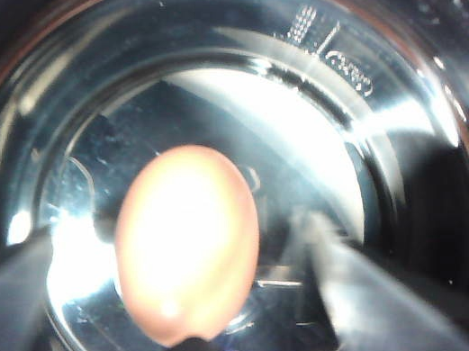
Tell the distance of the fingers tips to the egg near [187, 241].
1.3 in

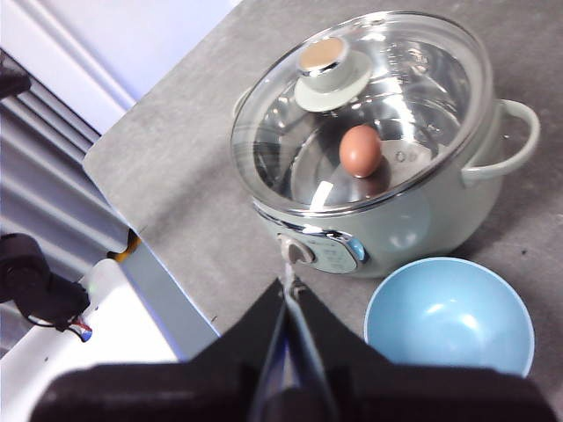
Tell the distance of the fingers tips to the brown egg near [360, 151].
10.6 in

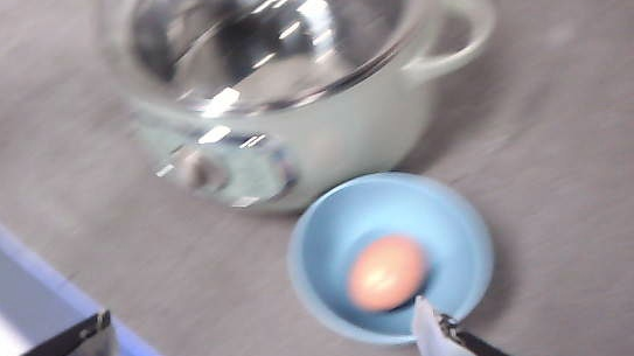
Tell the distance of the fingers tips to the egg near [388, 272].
9.1 in

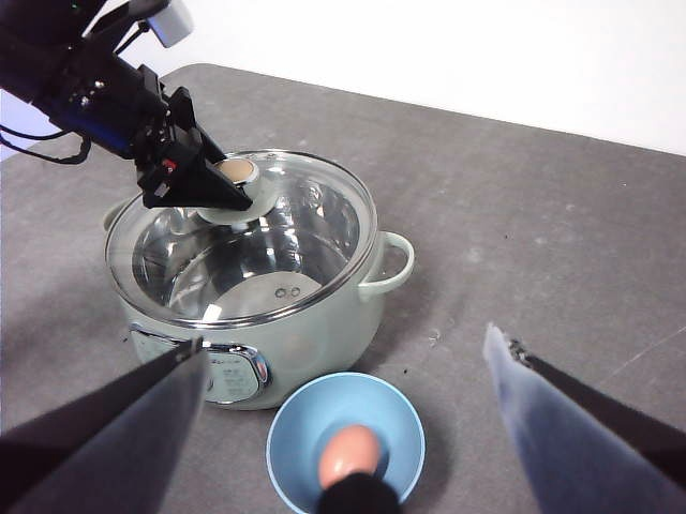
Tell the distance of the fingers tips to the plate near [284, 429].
11.1 in

